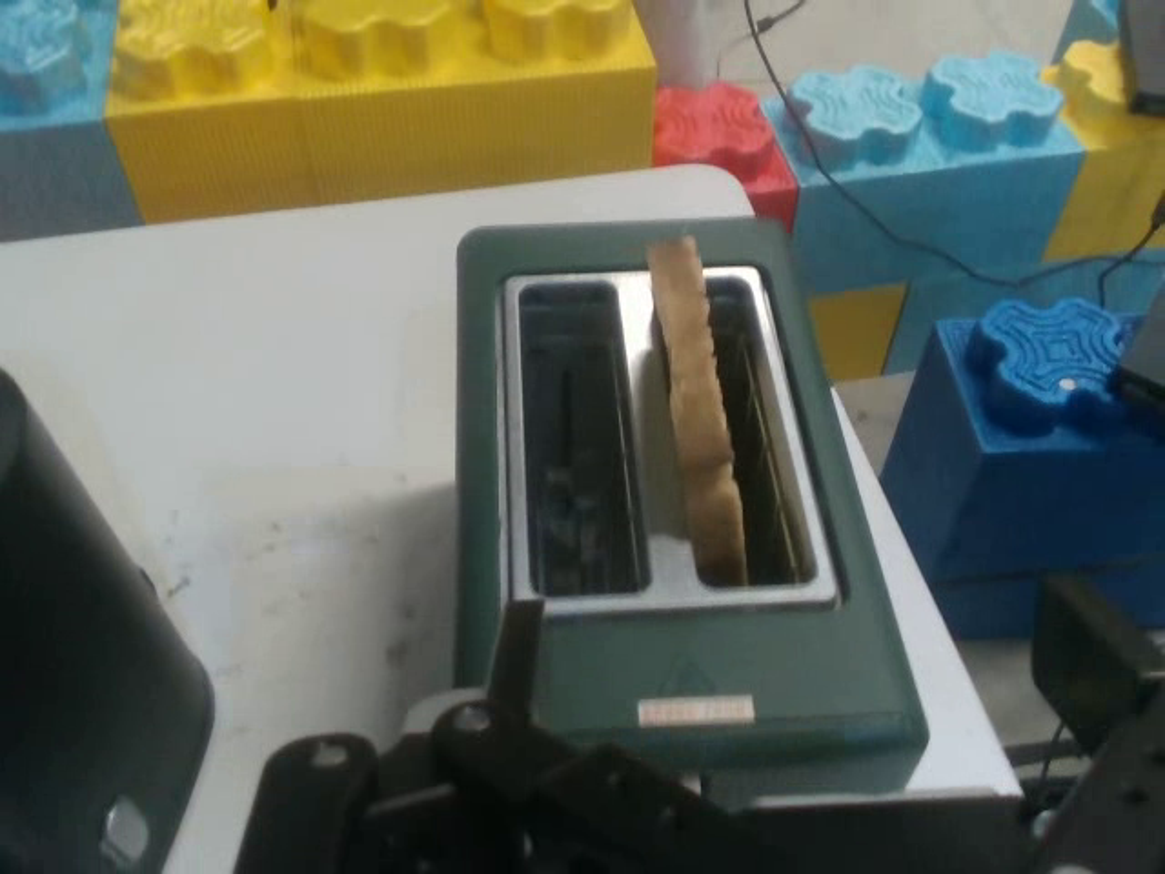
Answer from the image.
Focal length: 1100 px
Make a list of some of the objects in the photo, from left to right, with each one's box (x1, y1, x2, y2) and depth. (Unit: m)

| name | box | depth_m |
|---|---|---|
| light blue toy block | [0, 0, 140, 240] | 0.891 |
| yellow toy block | [106, 0, 317, 222] | 0.876 |
| yellow toy block | [291, 0, 655, 202] | 0.903 |
| green toaster | [455, 218, 927, 807] | 0.294 |
| bread slice | [648, 237, 748, 586] | 0.306 |
| red toy block | [653, 82, 799, 233] | 1.093 |
| light blue toy block | [765, 53, 1083, 293] | 1.104 |
| yellow toy block | [810, 284, 907, 382] | 1.250 |
| dark blue toy block | [881, 299, 1165, 588] | 0.872 |
| light blue toy block | [885, 253, 1165, 373] | 1.265 |
| dark blue toy block | [932, 557, 1165, 639] | 1.043 |
| yellow toy block | [1045, 42, 1165, 260] | 1.154 |

